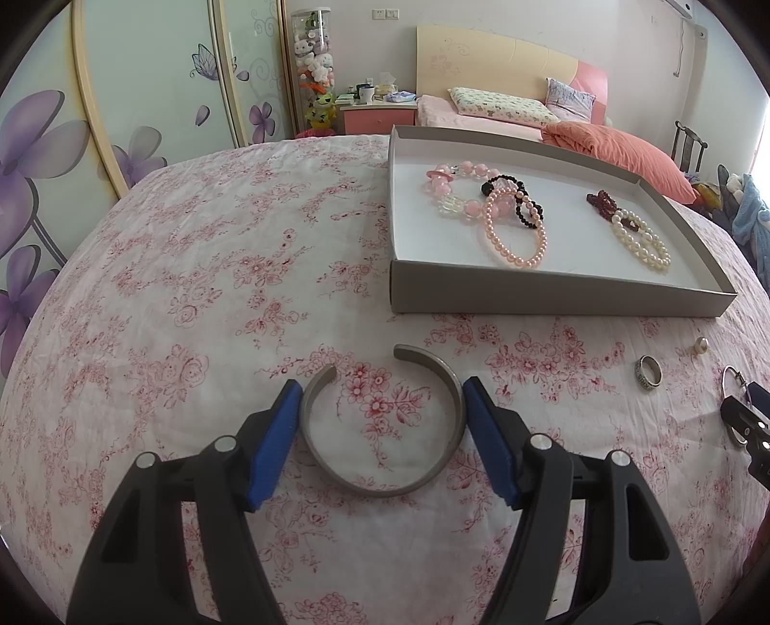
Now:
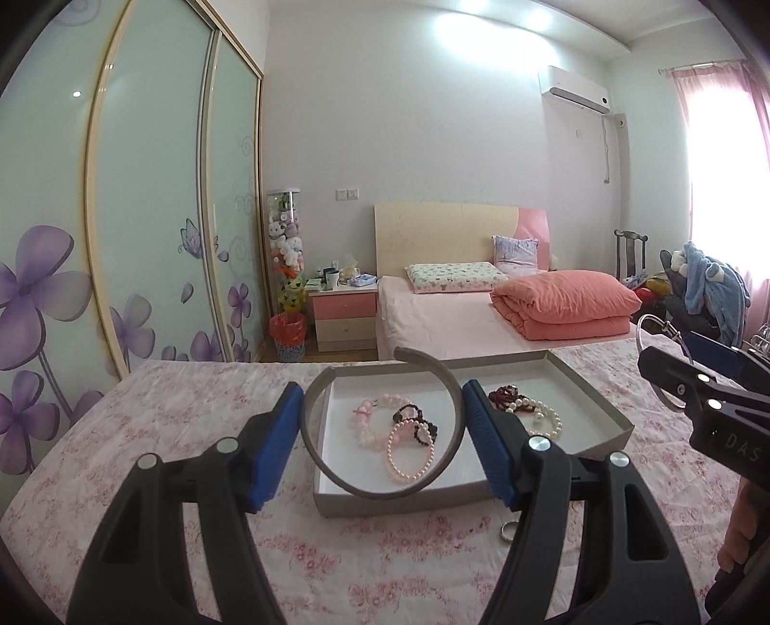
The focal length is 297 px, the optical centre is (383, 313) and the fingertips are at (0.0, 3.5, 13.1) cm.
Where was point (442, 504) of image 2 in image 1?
[570, 312]
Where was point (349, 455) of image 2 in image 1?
[428, 225]
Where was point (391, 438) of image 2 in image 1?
[490, 206]
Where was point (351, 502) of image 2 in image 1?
[449, 282]
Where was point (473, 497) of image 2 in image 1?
[603, 310]
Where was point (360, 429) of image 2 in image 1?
[440, 195]
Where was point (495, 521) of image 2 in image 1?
[630, 352]
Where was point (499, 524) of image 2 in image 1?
[635, 358]
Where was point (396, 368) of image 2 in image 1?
[476, 137]
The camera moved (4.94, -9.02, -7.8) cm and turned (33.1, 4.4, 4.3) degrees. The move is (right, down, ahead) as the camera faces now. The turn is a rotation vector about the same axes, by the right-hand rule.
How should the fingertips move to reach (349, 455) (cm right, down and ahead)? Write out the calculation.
In image 1: (428, 225)
Lens distortion: too large to triangulate
Estimated depth: about 27.6 cm
Right of the camera: about -3.5 cm
Down from the camera: about 14.5 cm
From the fingertips = (right, down, depth) - fingertips = (-3.5, 14.5, 27.6) - (0.0, 3.5, 13.1) = (-3.5, 11.0, 14.5) cm
Between the fingers? no
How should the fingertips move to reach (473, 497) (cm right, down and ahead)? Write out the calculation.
In image 1: (603, 310)
Lens distortion: too large to triangulate
Estimated depth: about 20.7 cm
Right of the camera: about 7.6 cm
Down from the camera: about 15.5 cm
From the fingertips = (right, down, depth) - fingertips = (7.6, 15.5, 20.7) - (0.0, 3.5, 13.1) = (7.6, 12.0, 7.6) cm
Between the fingers? no
